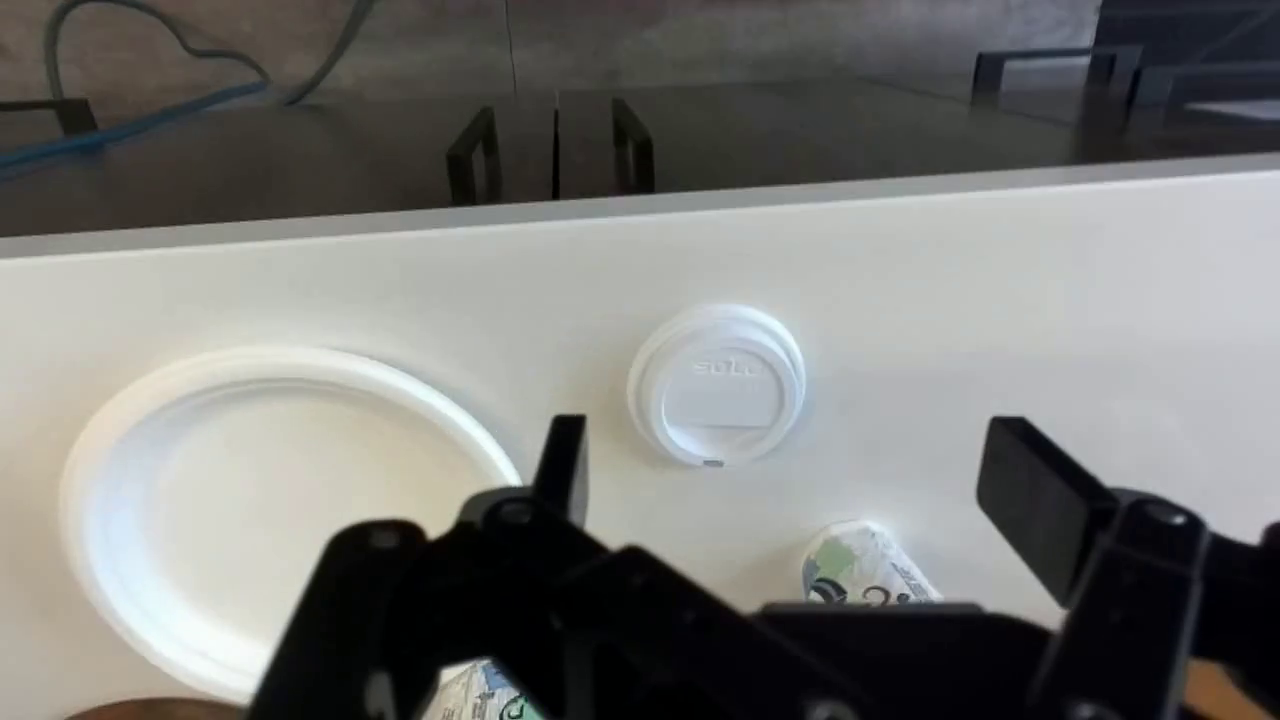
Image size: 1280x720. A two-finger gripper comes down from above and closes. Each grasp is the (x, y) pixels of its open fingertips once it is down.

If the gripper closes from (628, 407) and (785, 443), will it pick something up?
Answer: Yes

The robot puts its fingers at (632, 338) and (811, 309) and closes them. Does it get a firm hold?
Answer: No

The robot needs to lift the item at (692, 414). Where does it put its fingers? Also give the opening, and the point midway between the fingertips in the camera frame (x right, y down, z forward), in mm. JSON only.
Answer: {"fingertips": [[640, 428], [799, 359]], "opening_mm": 90, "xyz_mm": [38, 17, 381]}

